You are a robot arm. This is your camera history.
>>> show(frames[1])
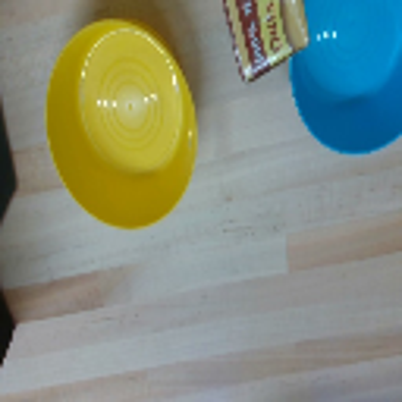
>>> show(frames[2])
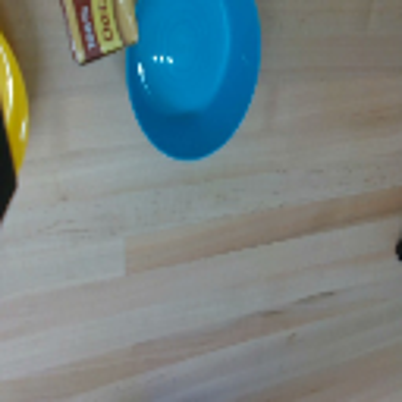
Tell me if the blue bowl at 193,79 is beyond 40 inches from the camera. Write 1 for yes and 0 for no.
0
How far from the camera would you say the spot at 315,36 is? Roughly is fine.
16 inches
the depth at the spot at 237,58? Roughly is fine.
15 inches
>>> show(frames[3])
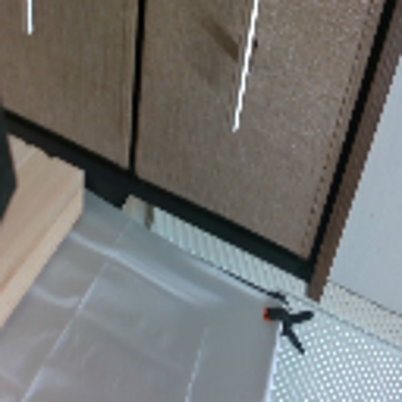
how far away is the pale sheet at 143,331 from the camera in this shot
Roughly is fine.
30 inches
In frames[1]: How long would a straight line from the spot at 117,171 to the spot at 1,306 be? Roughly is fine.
7 inches
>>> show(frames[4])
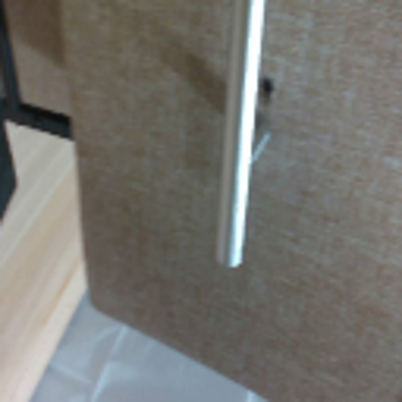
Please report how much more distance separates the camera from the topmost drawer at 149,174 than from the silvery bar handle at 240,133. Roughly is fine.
2 inches
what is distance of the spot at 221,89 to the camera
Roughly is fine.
6 inches
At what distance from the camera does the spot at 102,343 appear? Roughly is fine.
27 inches
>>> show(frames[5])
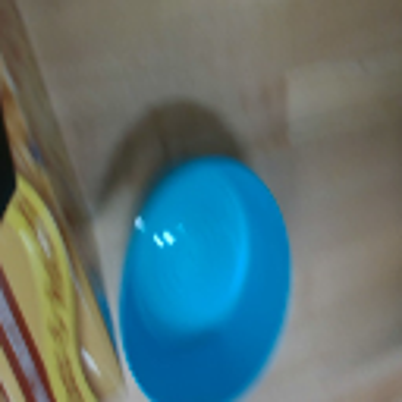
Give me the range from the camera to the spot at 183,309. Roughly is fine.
10 inches
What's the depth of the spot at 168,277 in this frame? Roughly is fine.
10 inches
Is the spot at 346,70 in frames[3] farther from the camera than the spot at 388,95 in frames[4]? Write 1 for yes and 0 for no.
1
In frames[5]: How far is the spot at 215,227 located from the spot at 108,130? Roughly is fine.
3 inches
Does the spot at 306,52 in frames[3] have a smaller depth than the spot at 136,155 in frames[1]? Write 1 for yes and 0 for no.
1
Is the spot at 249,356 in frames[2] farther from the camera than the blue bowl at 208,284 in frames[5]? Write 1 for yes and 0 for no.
1
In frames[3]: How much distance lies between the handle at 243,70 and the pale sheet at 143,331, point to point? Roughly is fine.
22 inches
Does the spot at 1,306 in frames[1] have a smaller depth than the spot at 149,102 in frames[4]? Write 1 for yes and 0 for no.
0
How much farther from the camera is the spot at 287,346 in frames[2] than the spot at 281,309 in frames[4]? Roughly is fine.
13 inches
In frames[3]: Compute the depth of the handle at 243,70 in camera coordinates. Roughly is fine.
12 inches
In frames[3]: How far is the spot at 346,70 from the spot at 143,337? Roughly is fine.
22 inches
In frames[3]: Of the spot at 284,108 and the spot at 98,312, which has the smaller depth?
the spot at 284,108
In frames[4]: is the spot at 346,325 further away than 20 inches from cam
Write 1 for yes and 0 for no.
0
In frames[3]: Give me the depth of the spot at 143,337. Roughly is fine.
30 inches
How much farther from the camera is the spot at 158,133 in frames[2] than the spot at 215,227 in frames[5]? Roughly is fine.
4 inches
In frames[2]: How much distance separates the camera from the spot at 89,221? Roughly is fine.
15 inches
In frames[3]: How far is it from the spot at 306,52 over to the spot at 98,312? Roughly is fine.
23 inches
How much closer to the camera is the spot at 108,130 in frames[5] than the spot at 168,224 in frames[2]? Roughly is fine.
8 inches
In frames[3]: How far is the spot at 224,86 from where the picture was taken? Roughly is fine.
14 inches
